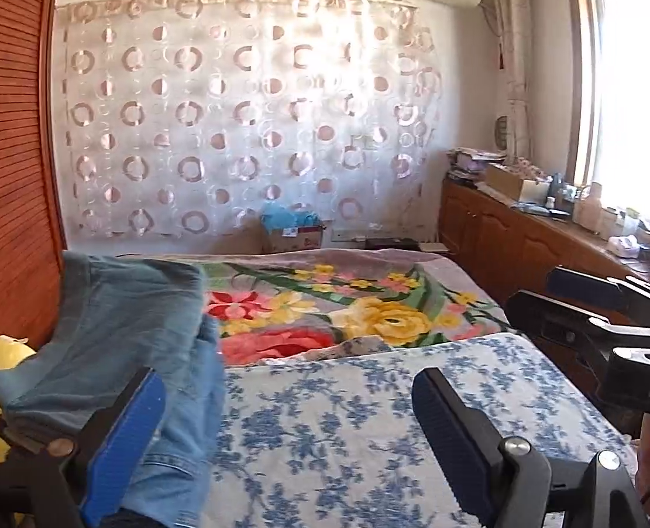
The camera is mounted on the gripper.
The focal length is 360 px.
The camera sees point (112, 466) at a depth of 6.5 cm.
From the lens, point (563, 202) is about 164.2 cm away.
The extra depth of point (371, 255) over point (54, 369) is 131.1 cm.
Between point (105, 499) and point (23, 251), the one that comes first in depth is point (105, 499).
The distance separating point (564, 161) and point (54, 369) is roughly 229.2 cm.
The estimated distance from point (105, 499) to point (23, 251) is 106.4 cm.
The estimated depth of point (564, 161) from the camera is 169.3 cm.
